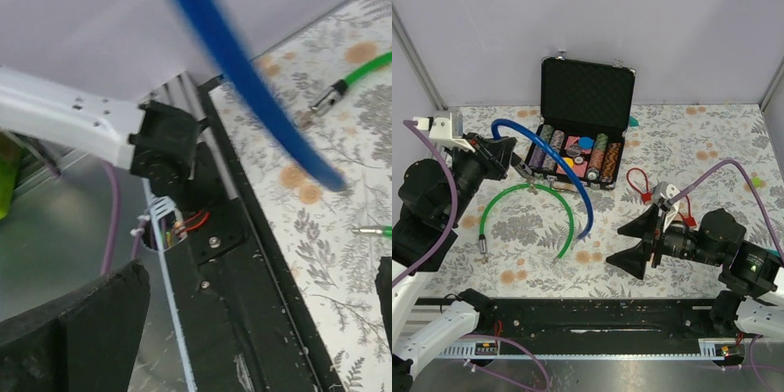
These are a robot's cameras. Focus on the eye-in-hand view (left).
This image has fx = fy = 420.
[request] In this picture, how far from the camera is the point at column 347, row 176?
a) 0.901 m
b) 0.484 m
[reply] b
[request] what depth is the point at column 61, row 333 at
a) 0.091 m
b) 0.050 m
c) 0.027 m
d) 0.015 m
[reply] a
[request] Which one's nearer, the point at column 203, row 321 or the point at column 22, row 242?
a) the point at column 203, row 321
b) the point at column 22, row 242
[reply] a
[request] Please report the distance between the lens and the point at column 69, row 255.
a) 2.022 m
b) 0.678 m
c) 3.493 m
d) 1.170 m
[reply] b
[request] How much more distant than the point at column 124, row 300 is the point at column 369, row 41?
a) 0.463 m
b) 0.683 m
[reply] a
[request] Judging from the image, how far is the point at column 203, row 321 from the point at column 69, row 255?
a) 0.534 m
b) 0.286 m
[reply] b
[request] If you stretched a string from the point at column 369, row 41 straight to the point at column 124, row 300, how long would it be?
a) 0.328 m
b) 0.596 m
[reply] b
